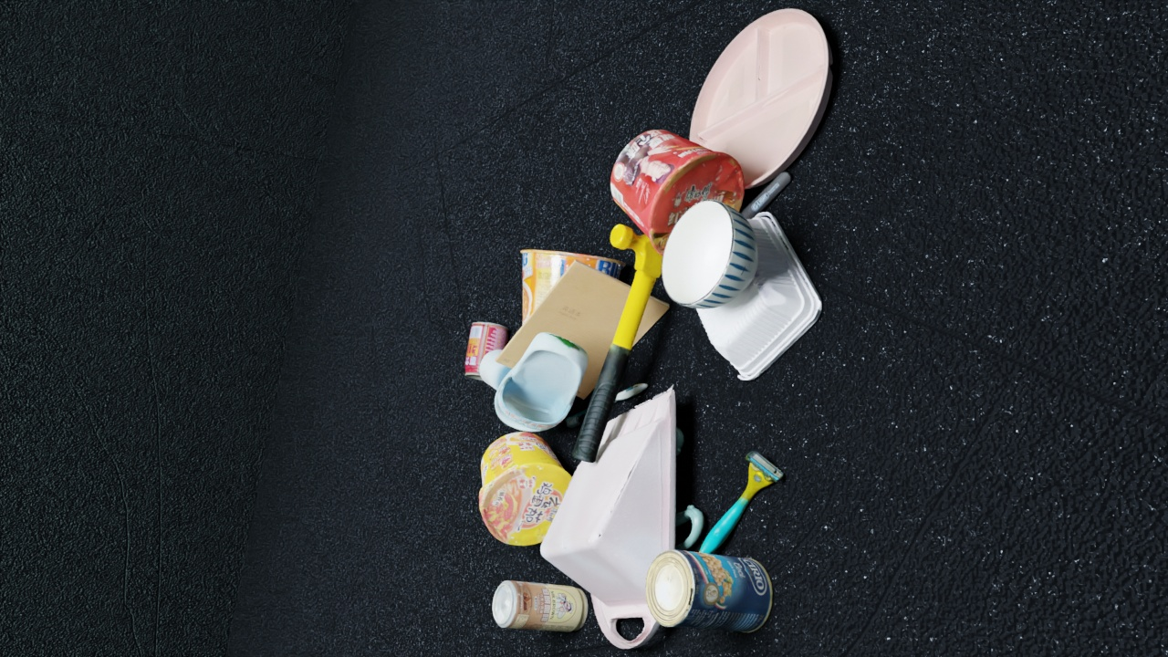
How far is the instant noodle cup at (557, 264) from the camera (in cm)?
120.2
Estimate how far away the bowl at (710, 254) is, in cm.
90.3
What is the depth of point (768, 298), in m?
0.926
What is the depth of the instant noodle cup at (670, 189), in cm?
99.4
